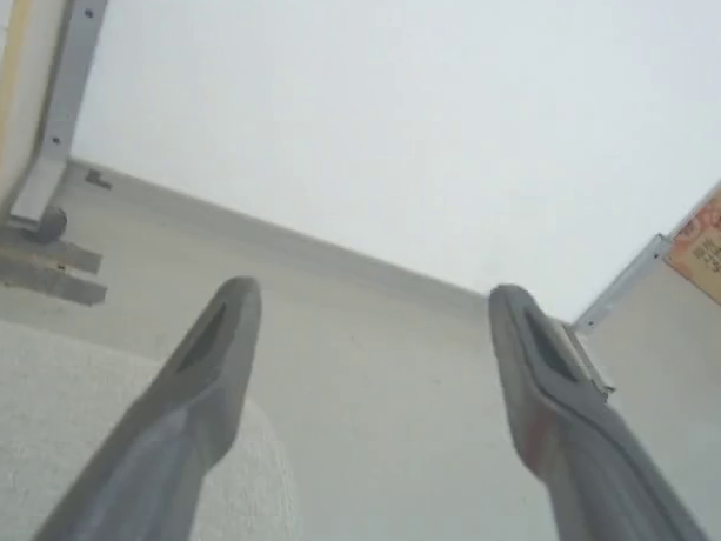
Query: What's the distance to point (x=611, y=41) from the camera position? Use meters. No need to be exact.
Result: Somewhere near 0.98 meters.
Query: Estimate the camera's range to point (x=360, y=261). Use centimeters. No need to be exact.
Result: About 123 centimeters from the camera.
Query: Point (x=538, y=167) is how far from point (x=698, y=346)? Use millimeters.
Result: Straight line: 1131 millimeters.
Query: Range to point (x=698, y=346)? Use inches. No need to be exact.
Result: Estimated at 74 inches.
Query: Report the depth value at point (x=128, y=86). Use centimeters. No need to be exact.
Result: Roughly 92 centimeters from the viewpoint.
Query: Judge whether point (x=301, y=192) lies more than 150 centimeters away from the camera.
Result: No.
